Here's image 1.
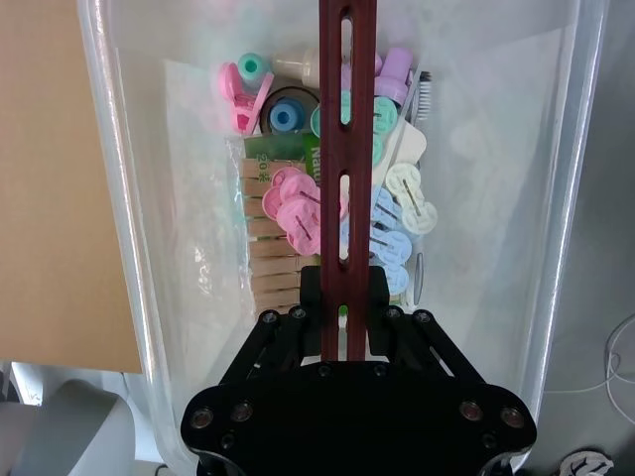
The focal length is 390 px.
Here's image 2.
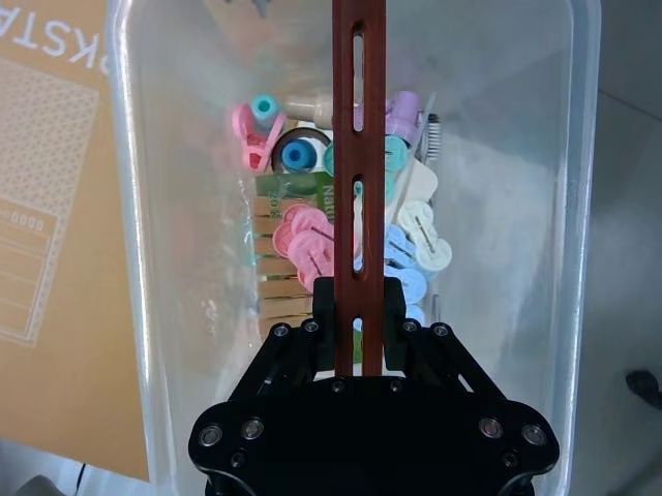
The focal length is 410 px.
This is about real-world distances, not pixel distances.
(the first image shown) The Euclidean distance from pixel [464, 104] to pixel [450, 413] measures 10.4 inches.
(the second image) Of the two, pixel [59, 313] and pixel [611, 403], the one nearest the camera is pixel [59, 313].
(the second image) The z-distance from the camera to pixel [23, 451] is 25.4 inches.
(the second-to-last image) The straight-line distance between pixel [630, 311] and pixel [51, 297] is 52.4 inches.
